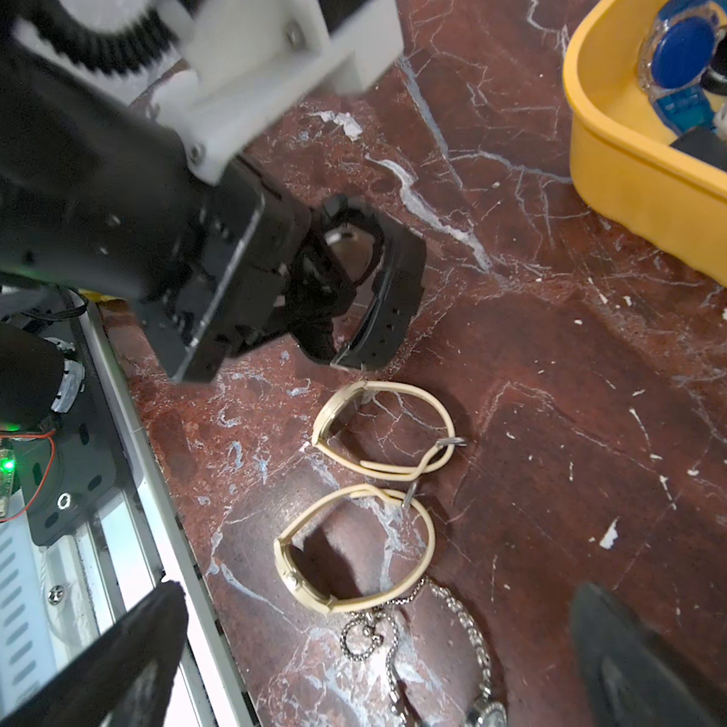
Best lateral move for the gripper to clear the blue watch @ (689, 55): left.
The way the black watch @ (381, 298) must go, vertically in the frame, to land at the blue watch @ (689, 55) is up.
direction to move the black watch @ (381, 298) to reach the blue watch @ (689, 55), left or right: right
